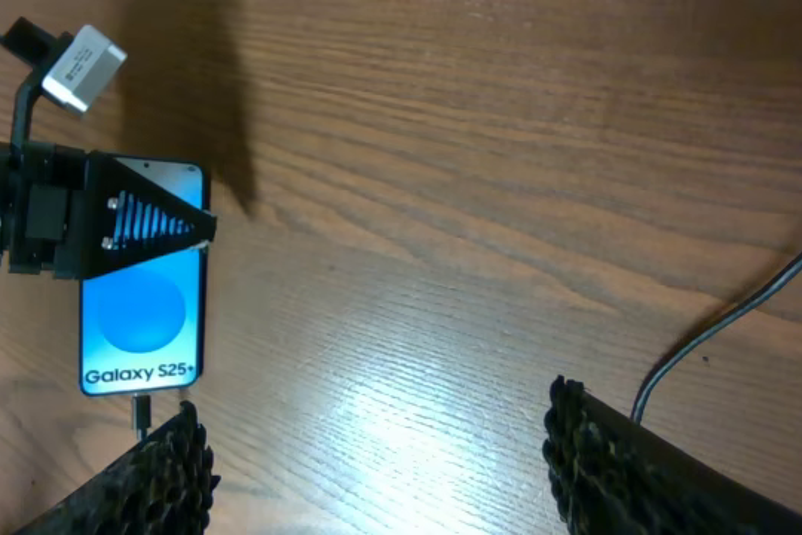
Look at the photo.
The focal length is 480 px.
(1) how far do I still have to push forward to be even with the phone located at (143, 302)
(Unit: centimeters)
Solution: 19.8 cm
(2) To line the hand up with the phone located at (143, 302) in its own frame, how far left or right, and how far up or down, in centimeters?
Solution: Left 14.1 cm, down 7.9 cm
